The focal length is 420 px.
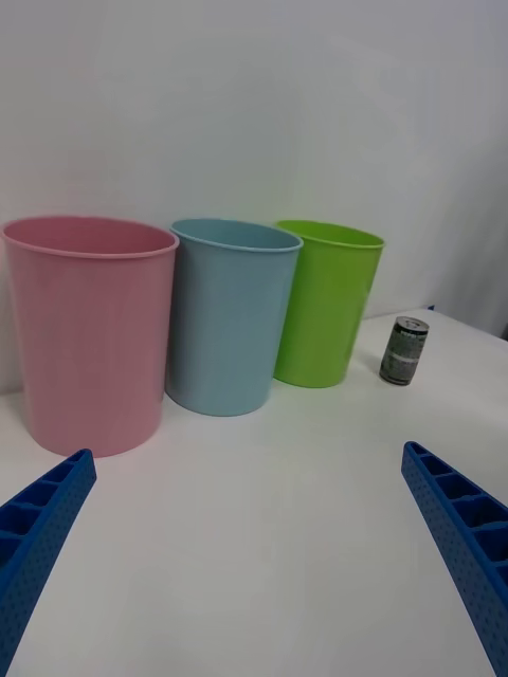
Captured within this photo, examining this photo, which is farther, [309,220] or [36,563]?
[309,220]

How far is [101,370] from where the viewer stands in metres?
0.400

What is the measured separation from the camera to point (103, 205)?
0.498 m

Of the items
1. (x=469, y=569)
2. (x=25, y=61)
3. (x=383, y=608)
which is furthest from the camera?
(x=25, y=61)

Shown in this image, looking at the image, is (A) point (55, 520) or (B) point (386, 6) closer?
(A) point (55, 520)

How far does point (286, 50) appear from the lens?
55.1cm

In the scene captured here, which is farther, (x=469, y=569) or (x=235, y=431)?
(x=235, y=431)

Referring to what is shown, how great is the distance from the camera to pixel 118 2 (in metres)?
0.425

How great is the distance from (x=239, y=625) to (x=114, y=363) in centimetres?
24.6

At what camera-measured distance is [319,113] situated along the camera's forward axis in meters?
0.626

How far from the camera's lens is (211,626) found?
29.8 cm

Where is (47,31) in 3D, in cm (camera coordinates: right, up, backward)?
(-20.1, 30.3, -40.4)

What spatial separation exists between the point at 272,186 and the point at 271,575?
51.7 centimetres

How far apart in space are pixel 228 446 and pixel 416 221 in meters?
0.676

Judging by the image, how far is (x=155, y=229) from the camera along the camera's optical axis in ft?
1.582

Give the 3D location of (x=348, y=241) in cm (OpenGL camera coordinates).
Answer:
(15.2, 15.6, -65.5)

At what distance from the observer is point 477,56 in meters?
0.786

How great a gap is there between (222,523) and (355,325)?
0.343m

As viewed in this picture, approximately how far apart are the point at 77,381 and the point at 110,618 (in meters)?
0.202

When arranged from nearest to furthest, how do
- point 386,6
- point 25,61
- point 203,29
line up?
point 25,61
point 203,29
point 386,6

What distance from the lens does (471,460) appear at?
0.500m

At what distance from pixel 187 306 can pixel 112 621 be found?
1.004ft

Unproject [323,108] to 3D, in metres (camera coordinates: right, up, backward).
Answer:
(0.108, 0.353, -0.628)
